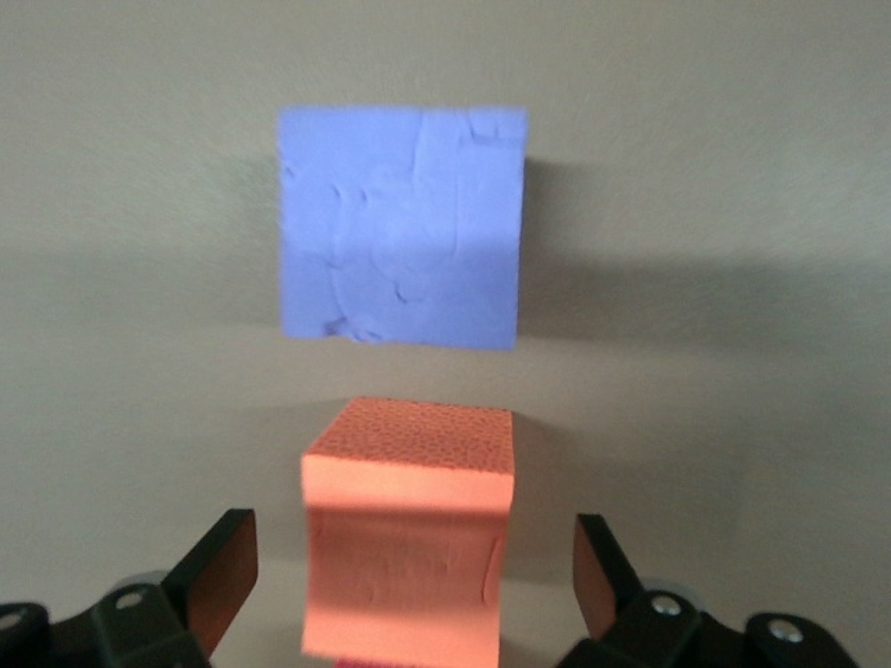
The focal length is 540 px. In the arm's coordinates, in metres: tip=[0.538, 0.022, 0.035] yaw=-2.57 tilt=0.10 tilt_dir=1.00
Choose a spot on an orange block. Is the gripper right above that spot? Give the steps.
Orange block: pixel (407, 544)
Spot straight below the gripper: (416, 543)
Gap right in the image ≈ 0.000 m
Gap up in the image ≈ 0.007 m
Image right, in the arm's axes = (cos(yaw), sin(yaw)) = (cos(-2.57), sin(-2.57)) = (-0.841, -0.541)
Image up, in the arm's axes = (-sin(yaw), cos(yaw)) = (0.541, -0.841)
Move = gap right × image right + gap up × image up = 0.000 × (-0.841, -0.541) + 0.007 × (0.541, -0.841) = (0.004, -0.006) m
New position = tip + move = (0.538, 0.022) + (0.004, -0.006) = (0.542, 0.016) m
Length of the move = √(0.004² + (-0.006)²) = 0.007 m
Lined up (within 0.02 m)? 0.007 < 0.02, so yes
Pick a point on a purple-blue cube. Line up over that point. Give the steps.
Purple-blue cube: pixel (401, 224)
Spot straight below the gripper: (416, 543)
Gap right in the image ≈ 0.003 m
Gap up in the image ≈ 0.095 m
Image right, in the arm's axes = (cos(yaw), sin(yaw)) = (cos(-2.57), sin(-2.57)) = (-0.841, -0.541)
Image up, in the arm's axes = (-sin(yaw), cos(yaw)) = (0.541, -0.841)
Move = gap right × image right + gap up × image up = 0.003 × (-0.841, -0.541) + 0.095 × (0.541, -0.841) = (0.049, -0.082) m
New position = tip + move = (0.538, 0.022) + (0.049, -0.082) = (0.587, -0.060) m
Length of the move = √(0.049² + (-0.082)²) = 0.096 m
Lined up already (within 0.02 m)? 0.096 ≥ 0.02, so no
